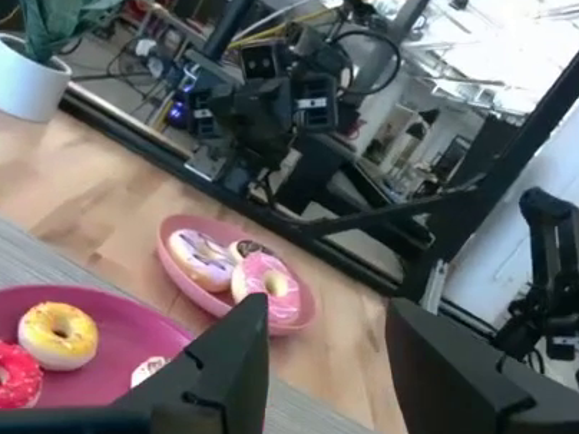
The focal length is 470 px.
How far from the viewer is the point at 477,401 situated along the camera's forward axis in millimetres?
66

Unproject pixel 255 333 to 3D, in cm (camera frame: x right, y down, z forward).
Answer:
(-0.6, 2.1, 8.3)

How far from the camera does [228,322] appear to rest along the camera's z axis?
87mm

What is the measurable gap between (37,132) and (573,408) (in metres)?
0.52

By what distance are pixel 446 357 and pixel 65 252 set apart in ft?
1.07

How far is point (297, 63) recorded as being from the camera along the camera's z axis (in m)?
0.56

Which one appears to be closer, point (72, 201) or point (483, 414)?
point (483, 414)

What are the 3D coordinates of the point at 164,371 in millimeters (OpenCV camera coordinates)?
(-19, 23, 68)

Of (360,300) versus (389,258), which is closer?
(360,300)

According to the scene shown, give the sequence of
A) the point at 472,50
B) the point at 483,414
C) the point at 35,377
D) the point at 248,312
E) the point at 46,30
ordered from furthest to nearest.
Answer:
the point at 472,50
the point at 46,30
the point at 35,377
the point at 248,312
the point at 483,414

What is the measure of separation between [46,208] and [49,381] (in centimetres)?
17.2

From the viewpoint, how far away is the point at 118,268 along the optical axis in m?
0.36

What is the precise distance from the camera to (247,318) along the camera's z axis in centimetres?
9.0

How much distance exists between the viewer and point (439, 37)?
12.289ft

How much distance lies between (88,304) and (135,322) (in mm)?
34

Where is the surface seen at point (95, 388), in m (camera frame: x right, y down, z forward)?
(-0.110, 0.097, 0.258)

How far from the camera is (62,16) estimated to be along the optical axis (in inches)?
21.28

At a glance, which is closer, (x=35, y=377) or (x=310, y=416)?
(x=35, y=377)

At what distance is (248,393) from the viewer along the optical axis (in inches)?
2.88

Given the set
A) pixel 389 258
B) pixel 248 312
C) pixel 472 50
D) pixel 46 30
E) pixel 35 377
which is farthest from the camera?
pixel 472 50

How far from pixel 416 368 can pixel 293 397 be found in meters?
0.28

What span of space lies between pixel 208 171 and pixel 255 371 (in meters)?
0.56

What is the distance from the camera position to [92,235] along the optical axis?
37.5cm
